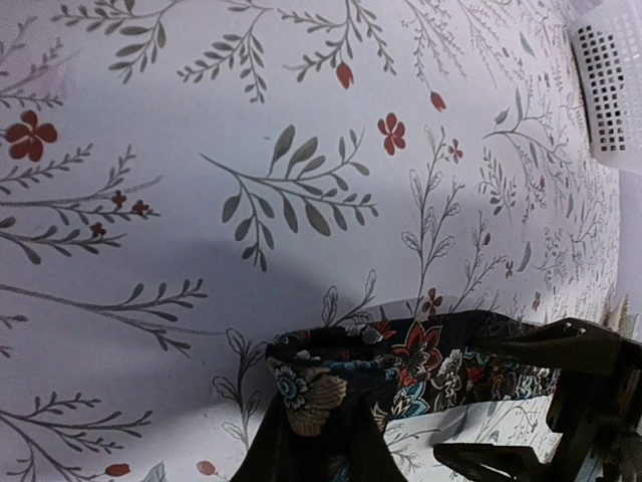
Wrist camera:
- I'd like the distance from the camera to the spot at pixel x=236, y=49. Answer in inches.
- It's 3.8 in away.
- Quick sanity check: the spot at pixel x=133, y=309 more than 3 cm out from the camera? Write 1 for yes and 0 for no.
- 1
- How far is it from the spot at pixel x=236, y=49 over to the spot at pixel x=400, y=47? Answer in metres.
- roughly 0.079 m
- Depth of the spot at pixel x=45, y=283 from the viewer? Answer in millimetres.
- Depth: 71 mm.
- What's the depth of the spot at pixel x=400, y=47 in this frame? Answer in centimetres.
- I'd estimate 13.6 cm.
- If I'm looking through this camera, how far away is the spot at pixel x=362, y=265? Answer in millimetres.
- It's about 128 mm away.
